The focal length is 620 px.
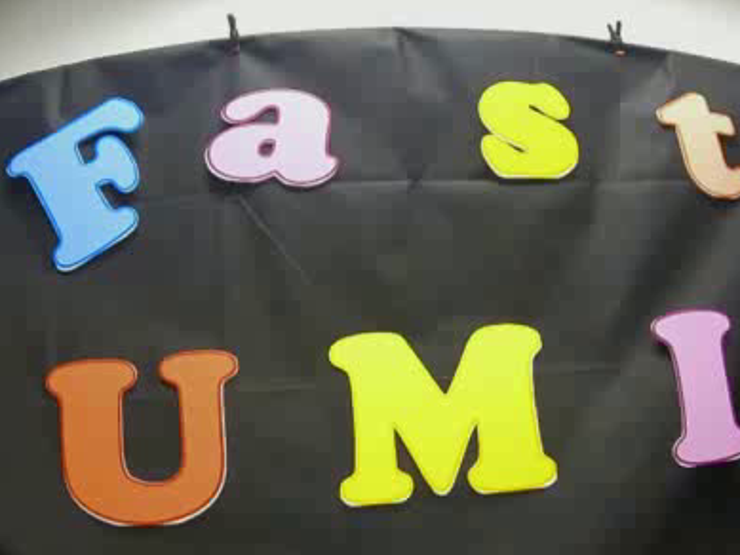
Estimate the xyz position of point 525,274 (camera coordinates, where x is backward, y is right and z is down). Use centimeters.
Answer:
(-98.1, 25.4, -1.3)

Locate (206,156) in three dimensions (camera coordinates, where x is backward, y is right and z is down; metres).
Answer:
(-1.011, -0.273, -0.247)

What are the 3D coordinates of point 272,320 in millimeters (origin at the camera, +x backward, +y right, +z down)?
(-924, -148, 72)

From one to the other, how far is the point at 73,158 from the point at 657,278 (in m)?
1.03

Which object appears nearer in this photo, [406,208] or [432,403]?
[432,403]

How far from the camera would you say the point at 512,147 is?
105.8 cm

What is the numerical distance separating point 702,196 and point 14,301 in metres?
1.21

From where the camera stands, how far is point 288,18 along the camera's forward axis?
1.15 m

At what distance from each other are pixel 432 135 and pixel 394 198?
16.0cm

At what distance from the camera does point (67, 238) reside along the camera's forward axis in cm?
93.0

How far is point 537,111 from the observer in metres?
1.09

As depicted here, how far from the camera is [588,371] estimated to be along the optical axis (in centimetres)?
92.3

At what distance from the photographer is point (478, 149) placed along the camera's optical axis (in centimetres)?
105.1

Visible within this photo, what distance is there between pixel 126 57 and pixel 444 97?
0.61 metres

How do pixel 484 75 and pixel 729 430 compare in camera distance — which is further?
pixel 484 75

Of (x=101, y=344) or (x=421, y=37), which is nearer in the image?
(x=101, y=344)

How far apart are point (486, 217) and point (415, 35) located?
18.48 inches

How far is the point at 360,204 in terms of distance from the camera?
39.42 inches

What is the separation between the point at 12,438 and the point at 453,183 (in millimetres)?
851

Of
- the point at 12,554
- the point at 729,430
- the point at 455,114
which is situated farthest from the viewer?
the point at 455,114

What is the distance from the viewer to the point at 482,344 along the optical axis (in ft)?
3.07

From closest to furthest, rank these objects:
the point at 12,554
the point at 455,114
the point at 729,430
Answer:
the point at 12,554
the point at 729,430
the point at 455,114

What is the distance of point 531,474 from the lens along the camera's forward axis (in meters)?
0.86
